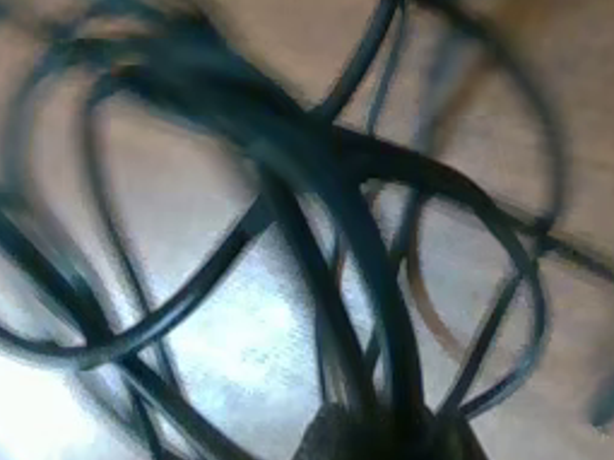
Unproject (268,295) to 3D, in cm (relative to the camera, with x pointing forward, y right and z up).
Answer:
(27.6, -1.2, -2.2)

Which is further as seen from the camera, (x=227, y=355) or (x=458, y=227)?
(x=227, y=355)

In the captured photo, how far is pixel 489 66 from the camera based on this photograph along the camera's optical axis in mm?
210

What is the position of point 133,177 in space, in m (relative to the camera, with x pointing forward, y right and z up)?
(0.339, -0.071, 0.023)

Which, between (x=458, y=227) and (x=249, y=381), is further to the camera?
(x=249, y=381)

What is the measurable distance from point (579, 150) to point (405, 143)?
0.058 metres

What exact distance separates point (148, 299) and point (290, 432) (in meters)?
0.093

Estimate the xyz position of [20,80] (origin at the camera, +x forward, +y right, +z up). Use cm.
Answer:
(41.4, -14.4, 7.7)

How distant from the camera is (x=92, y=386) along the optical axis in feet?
1.179

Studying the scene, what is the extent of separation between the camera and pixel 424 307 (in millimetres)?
226

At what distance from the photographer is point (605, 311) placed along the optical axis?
186 mm

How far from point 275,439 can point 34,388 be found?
17.2 cm

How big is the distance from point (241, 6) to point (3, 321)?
22.9cm

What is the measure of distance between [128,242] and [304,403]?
4.69 inches

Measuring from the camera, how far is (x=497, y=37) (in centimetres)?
20.8

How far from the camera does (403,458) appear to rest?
0.278 ft

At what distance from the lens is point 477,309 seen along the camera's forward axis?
21.3 centimetres

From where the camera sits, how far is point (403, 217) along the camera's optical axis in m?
0.233

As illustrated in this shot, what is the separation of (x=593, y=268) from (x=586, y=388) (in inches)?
1.17

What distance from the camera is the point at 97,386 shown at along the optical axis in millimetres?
356
